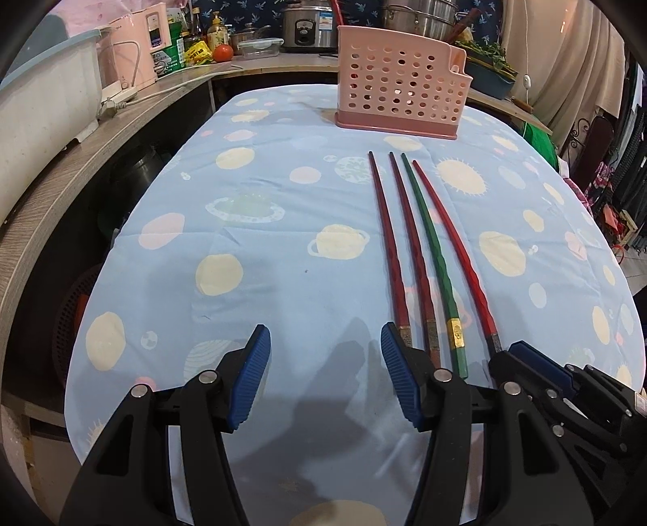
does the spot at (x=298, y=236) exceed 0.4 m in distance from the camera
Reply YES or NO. NO.
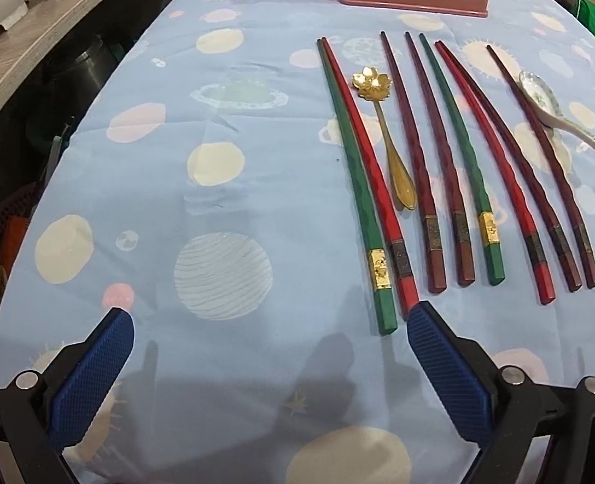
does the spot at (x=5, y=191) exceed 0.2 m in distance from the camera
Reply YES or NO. YES.
